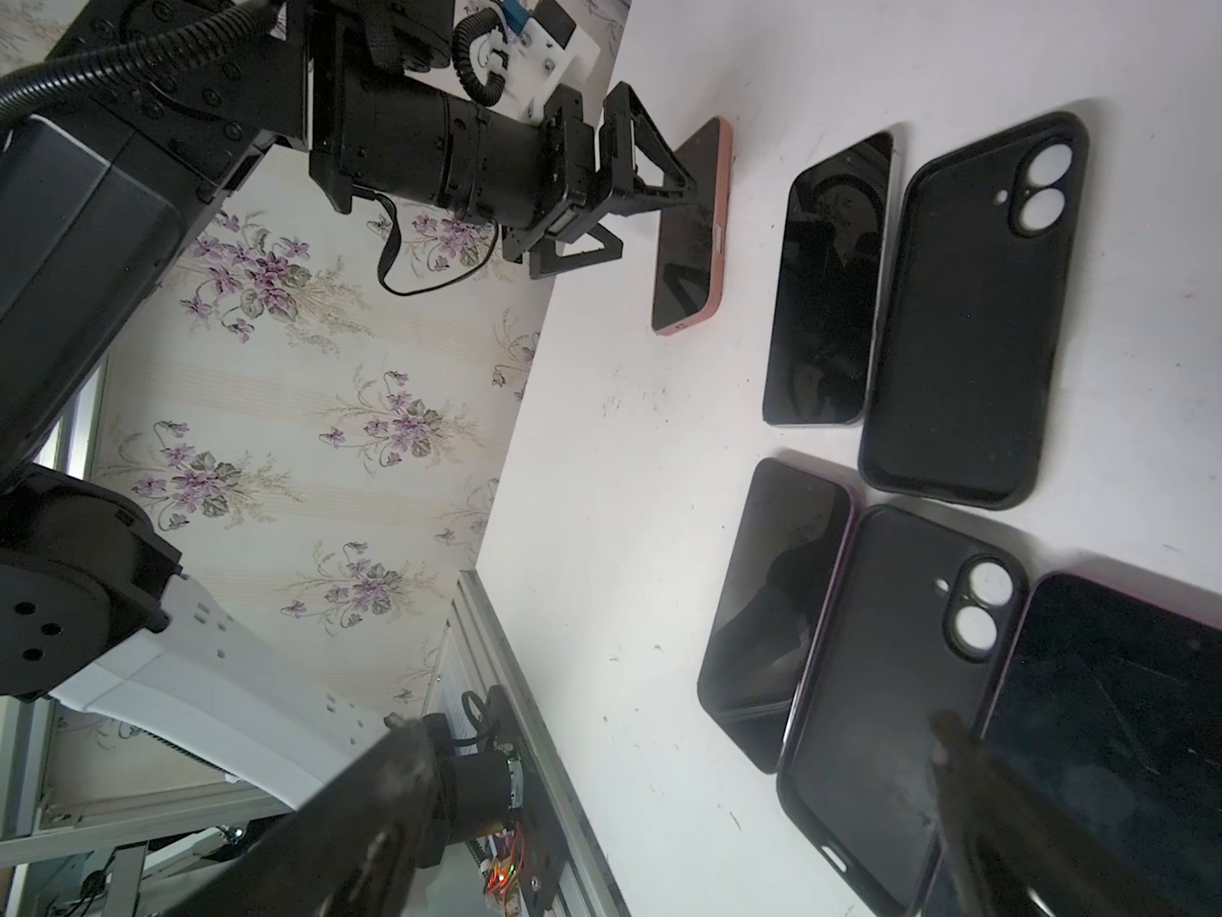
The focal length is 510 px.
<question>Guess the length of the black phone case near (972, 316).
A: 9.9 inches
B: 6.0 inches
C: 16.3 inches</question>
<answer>B</answer>
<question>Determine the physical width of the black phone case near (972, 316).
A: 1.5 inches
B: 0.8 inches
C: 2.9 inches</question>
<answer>C</answer>
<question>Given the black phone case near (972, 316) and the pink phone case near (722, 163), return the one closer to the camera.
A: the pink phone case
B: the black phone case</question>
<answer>B</answer>
